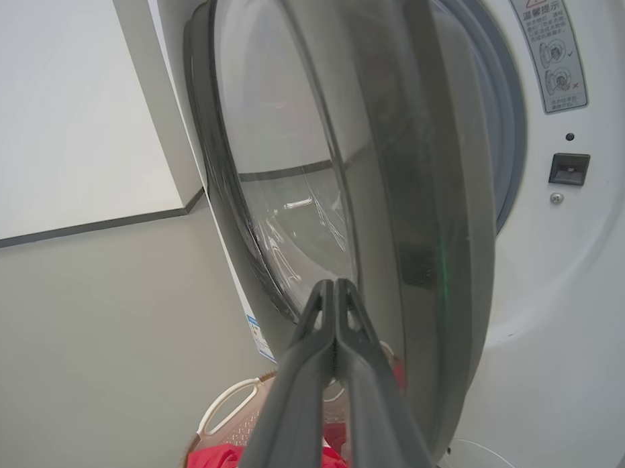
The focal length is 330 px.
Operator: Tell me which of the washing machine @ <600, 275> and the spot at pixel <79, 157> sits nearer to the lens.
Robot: The washing machine @ <600, 275>.
